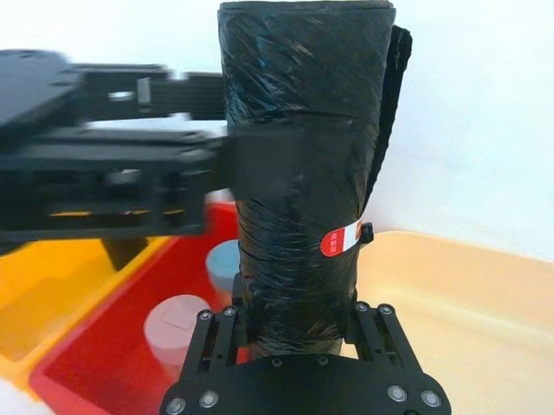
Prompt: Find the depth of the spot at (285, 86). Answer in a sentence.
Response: The spot at (285, 86) is at a depth of 3.3 in.

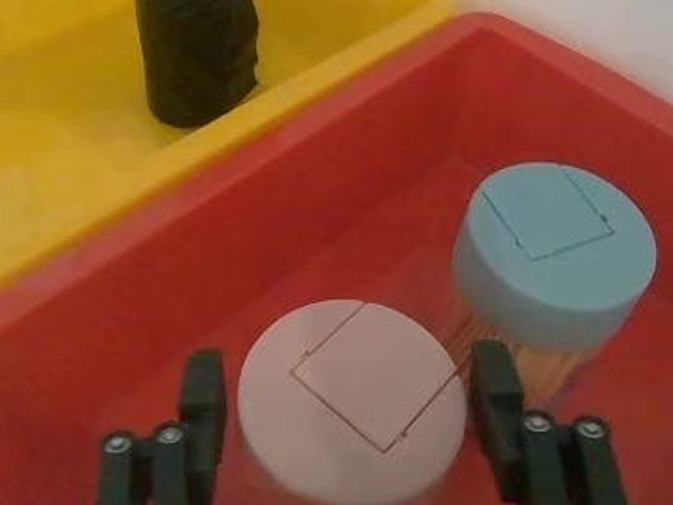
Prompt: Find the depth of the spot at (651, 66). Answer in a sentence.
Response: The spot at (651, 66) is at a depth of 11.2 in.

